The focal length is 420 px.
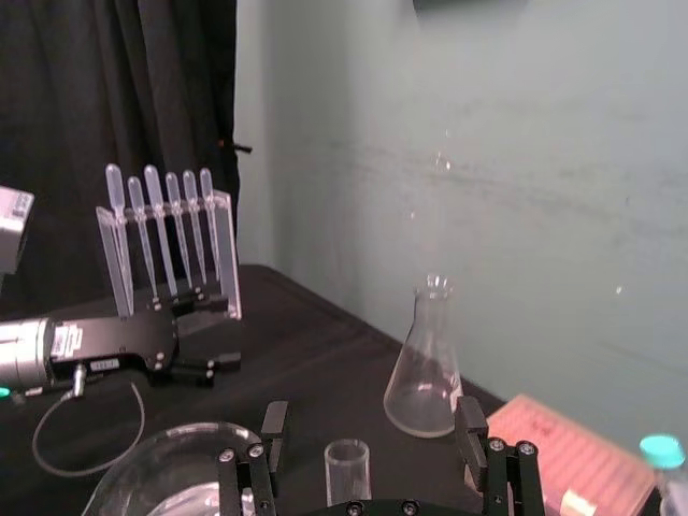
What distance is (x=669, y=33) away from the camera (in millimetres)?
505

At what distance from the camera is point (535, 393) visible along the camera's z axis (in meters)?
0.750

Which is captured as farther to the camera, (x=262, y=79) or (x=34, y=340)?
(x=262, y=79)

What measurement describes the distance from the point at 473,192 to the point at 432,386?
1.461 ft

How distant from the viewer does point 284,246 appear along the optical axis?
1336 mm

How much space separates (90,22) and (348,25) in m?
0.548

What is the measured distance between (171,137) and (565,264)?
77.3cm

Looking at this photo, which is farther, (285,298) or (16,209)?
(285,298)

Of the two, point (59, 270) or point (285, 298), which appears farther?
point (59, 270)

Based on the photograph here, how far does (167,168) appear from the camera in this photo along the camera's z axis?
875 mm

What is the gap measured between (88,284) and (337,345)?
87.2 cm

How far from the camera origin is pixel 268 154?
1.293 meters

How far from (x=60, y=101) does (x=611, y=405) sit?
49.59 inches

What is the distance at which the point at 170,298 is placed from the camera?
0.421 meters

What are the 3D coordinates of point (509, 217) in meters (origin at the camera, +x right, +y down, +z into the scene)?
(0.274, -0.080, 0.718)

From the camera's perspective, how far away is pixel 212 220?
61.6cm

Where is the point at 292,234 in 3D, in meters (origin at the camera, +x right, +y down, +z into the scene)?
(-0.166, -0.090, 1.281)

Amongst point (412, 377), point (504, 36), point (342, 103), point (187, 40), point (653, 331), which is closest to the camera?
point (412, 377)

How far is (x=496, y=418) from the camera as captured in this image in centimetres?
38.1

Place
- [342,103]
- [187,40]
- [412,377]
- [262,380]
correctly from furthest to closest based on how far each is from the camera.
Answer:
1. [342,103]
2. [187,40]
3. [262,380]
4. [412,377]

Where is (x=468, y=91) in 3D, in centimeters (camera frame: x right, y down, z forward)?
(20.7, -29.9, 72.7)

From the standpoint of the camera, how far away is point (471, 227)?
0.781 m

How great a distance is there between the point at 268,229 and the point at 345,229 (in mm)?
410
